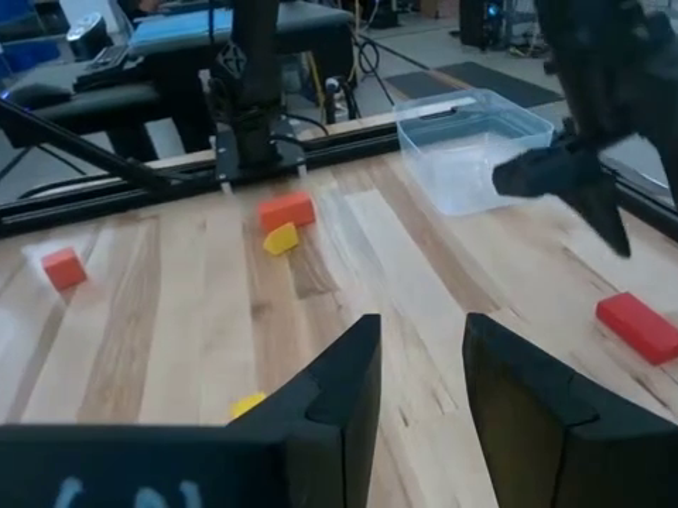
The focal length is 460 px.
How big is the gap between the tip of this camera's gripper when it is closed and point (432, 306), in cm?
29.2

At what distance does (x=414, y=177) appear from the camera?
23.07 inches

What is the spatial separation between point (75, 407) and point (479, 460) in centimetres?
30.0

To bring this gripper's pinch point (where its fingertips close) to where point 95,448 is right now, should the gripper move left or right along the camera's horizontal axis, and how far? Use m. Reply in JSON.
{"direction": "left", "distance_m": 0.039}

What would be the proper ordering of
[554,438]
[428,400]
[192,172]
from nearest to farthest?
1. [554,438]
2. [428,400]
3. [192,172]

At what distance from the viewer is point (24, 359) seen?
1.381 feet

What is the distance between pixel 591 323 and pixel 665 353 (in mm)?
56

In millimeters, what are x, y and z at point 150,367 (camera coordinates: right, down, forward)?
(-153, 93, 386)

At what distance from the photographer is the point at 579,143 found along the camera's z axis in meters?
0.272

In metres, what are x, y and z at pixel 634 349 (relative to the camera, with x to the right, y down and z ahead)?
(0.217, 0.070, 0.316)

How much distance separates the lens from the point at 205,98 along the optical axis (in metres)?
0.997

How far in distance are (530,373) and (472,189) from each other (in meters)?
0.446

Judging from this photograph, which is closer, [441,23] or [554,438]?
[554,438]

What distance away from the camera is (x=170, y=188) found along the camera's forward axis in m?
0.643

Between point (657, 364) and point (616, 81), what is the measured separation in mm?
196

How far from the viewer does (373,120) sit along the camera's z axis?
30.38 inches

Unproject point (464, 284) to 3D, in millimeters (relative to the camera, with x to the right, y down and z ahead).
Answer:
(114, 28, 410)

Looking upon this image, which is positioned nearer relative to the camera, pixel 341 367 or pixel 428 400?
pixel 341 367

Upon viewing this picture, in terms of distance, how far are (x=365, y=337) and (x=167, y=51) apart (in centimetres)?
100.3

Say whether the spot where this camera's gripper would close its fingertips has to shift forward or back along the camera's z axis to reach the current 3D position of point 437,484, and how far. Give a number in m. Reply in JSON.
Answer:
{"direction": "forward", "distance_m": 0.156}

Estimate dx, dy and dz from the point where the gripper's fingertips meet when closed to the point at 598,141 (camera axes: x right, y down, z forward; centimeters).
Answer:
(14.8, -9.2, 17.5)

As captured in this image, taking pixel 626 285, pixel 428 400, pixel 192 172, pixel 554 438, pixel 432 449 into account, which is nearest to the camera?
pixel 554 438

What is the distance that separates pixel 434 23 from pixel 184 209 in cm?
580.3

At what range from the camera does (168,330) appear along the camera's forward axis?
1.384ft

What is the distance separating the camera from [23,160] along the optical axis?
344.8 centimetres

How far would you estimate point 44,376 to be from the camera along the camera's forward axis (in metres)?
0.400
